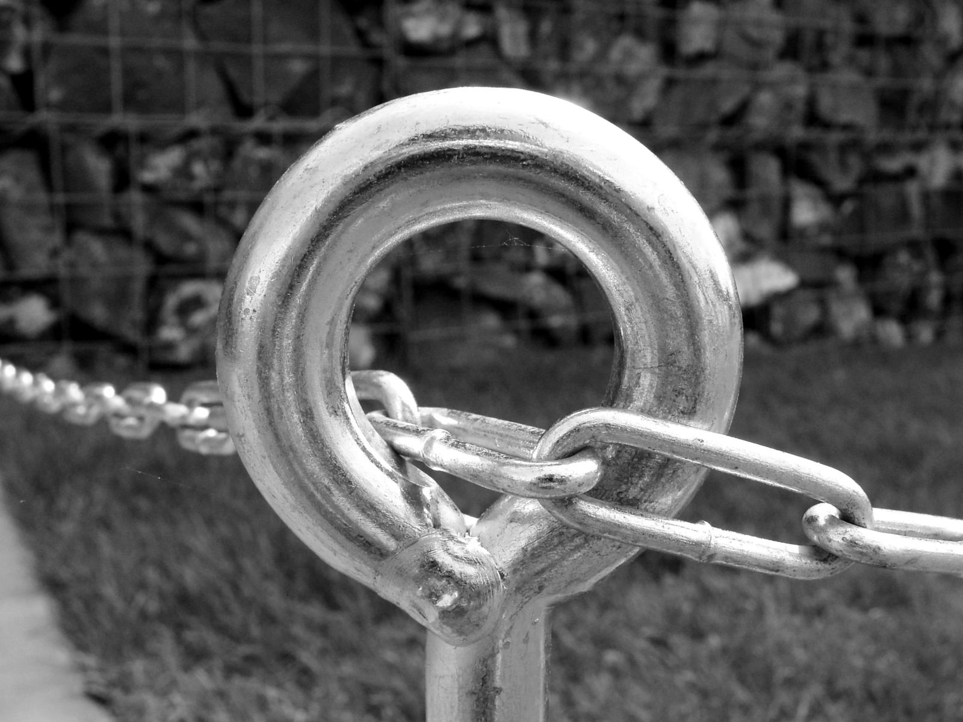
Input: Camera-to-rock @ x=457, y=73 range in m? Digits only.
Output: 1.5
